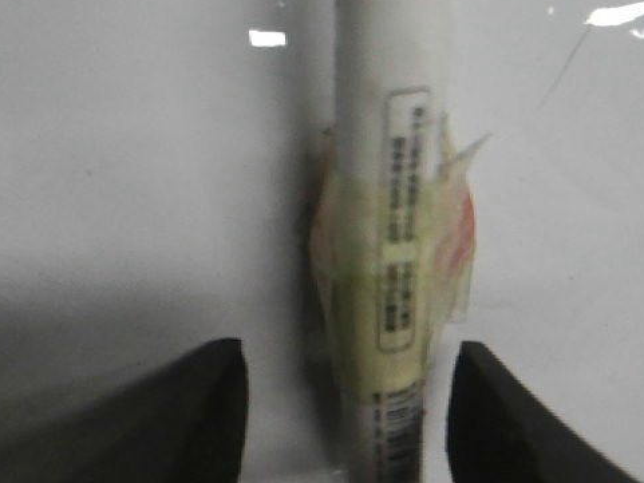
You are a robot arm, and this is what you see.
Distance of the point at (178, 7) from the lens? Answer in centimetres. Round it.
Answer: ~10 centimetres
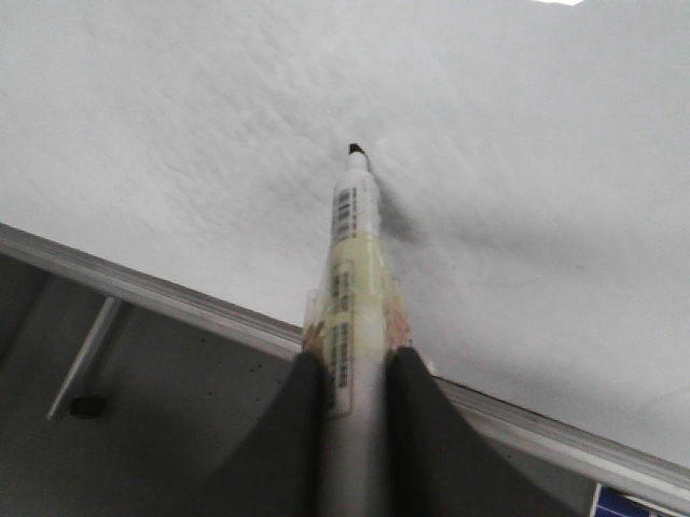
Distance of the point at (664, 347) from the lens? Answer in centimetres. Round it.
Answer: ~17 centimetres
